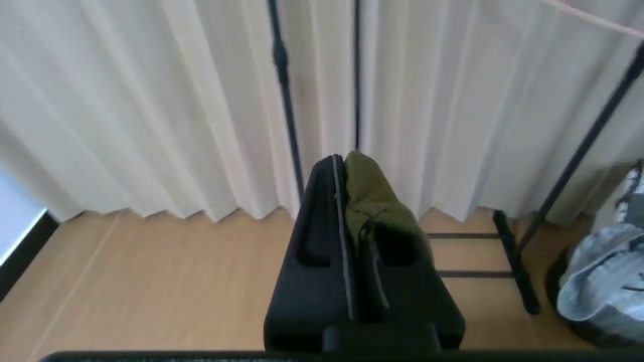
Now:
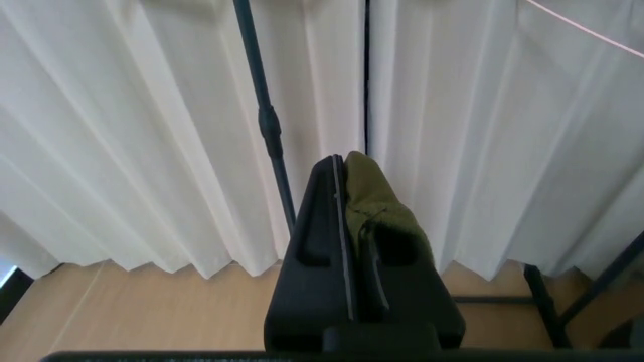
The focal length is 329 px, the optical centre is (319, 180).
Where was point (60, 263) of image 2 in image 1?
[82, 211]
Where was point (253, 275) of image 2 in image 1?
[257, 218]
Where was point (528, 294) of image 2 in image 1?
[494, 231]
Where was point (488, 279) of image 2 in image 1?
[461, 220]
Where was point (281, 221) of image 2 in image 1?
[284, 169]
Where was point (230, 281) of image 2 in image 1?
[237, 224]
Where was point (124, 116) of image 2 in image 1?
[155, 61]
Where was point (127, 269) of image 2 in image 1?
[143, 216]
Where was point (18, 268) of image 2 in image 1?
[48, 211]
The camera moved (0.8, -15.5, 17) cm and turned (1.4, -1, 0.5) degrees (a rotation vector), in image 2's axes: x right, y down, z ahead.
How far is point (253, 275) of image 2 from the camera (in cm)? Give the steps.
Match in image 1: (257, 218)
Lens distortion: small
With the camera's turn undone = (257, 218) rotated by (-1.4, 1, -0.5) degrees = (263, 227)
Shift in y = 227 - 275 = -48 px
Pixels from centre = 227 - 180 = 47 px
Depth = (focal length × move down - pixels from centre × move ahead) / shift = (329 × (-15.5) - 47 × 17) / (-48) = (-5099.5 - 799) / (-48) = -5898.5 / (-48) = 122.9 cm
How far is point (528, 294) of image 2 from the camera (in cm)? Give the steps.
Match in image 1: (494, 231)
Lens distortion: small
With the camera's turn undone = (494, 231) rotated by (-1.4, 1, -0.5) degrees = (503, 238)
Shift in y = 238 - 294 = -56 px
Pixels from centre = 238 - 180 = 58 px
Depth = (focal length × move down - pixels from centre × move ahead) / shift = (329 × (-15.5) - 58 × 17) / (-56) = (-5099.5 - 986) / (-56) = -6085.5 / (-56) = 108.7 cm
